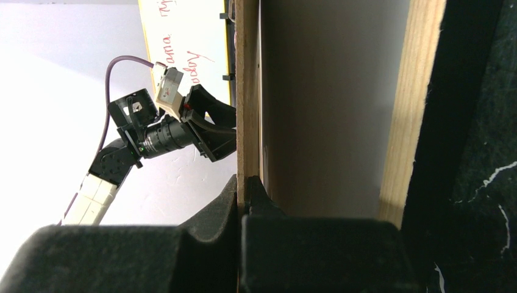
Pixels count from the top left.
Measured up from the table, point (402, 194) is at 0.020 m.
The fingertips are 0.072 m off the table.
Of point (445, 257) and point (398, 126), point (445, 257) is lower.
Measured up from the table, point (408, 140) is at 0.020 m.
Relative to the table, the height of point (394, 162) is 0.020 m.
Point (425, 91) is 0.020 m above the table.
